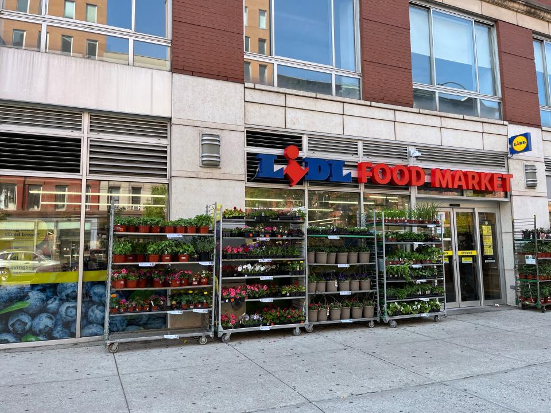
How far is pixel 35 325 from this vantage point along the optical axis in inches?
276

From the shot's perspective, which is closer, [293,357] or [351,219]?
[293,357]

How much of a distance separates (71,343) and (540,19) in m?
15.4

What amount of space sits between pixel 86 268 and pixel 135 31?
4687 mm

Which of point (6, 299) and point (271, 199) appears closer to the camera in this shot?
point (6, 299)

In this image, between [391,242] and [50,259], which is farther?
[391,242]

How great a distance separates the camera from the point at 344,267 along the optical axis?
28.7 feet

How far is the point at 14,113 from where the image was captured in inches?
284

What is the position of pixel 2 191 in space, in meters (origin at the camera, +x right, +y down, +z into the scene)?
(-4.58, -0.25, 6.98)

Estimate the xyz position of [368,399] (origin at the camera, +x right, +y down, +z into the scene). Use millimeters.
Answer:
(1021, 2127, 4586)

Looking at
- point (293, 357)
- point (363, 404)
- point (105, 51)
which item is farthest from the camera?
point (105, 51)

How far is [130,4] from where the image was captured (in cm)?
836

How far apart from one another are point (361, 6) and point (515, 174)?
6240mm

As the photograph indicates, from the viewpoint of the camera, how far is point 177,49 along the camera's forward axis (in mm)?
8328

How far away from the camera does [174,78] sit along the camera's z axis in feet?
26.9

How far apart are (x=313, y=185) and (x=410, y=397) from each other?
537 centimetres

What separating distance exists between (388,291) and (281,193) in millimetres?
3033

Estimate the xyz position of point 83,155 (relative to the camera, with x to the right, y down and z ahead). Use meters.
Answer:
(-3.46, -0.92, 7.50)

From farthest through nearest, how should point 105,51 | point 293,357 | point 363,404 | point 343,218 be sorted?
point 343,218 → point 105,51 → point 293,357 → point 363,404

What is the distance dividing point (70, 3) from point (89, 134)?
2.56 meters

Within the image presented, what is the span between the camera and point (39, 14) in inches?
298

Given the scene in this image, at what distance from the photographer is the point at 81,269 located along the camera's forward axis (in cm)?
726

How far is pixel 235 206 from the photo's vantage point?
8.30m
